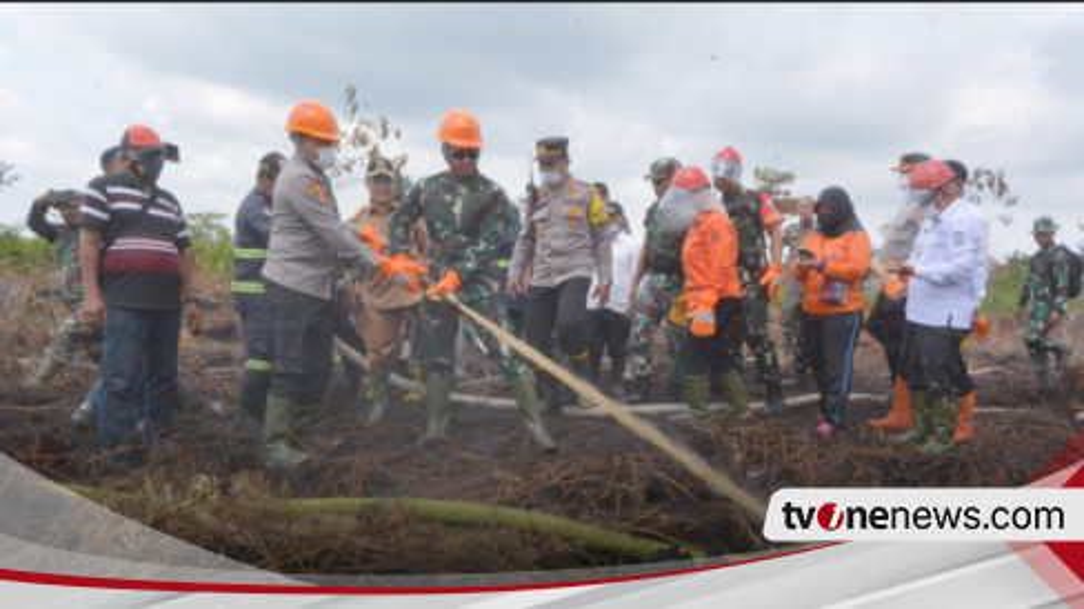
Camera-to-rubber boot at x=532, y=412 range?
(a) 3.17 metres
(b) 4.59 metres
=> b
The rubber boot at x=532, y=412, length end to end?
(a) 0.33 metres
(b) 0.22 metres
=> a
